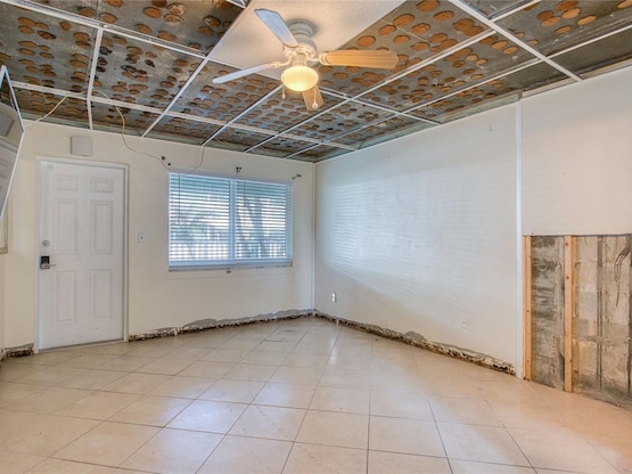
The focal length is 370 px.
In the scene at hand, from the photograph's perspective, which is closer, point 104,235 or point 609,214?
point 609,214

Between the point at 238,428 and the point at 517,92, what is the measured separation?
3488mm

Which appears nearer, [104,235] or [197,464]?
[197,464]

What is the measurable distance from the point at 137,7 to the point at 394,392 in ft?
10.4

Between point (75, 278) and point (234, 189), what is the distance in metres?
2.20

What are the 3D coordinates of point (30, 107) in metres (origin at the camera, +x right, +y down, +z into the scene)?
(-2.82, -1.27, 3.52)

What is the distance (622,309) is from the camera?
273cm

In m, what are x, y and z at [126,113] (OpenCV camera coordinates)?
(-1.94, -1.27, 3.70)

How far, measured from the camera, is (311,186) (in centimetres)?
582

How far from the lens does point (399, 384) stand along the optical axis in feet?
10.3

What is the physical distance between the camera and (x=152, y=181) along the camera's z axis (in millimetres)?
4459

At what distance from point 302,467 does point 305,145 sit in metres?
3.90

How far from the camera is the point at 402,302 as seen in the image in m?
4.40

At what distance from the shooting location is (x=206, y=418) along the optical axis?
2486mm

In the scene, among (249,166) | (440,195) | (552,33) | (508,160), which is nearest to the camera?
(552,33)

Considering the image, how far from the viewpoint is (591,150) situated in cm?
286

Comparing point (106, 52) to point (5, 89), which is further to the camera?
point (106, 52)

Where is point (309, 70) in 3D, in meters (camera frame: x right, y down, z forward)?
(-0.04, -0.94, 2.06)

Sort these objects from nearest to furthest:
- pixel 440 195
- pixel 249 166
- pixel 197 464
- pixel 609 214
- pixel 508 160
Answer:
pixel 197 464
pixel 609 214
pixel 508 160
pixel 440 195
pixel 249 166

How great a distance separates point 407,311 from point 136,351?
308 cm

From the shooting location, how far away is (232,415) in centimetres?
254

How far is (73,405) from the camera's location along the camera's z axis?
2.65m

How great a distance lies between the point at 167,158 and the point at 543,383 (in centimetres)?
461
